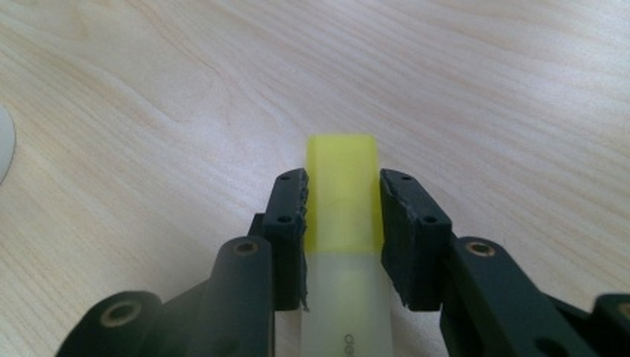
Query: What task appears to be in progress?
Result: Grasping a marker-like object
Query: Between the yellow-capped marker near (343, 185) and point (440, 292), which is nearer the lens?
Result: point (440, 292)
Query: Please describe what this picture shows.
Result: The picture shows a black two-fingered gripper holding a marker-like object with a translucent yellow end and a whitish body above a light wood-grain surface.
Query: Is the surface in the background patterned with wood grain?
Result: Yes, the surface displays a light wood grain pattern.
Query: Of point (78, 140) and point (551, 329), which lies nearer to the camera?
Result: point (551, 329)
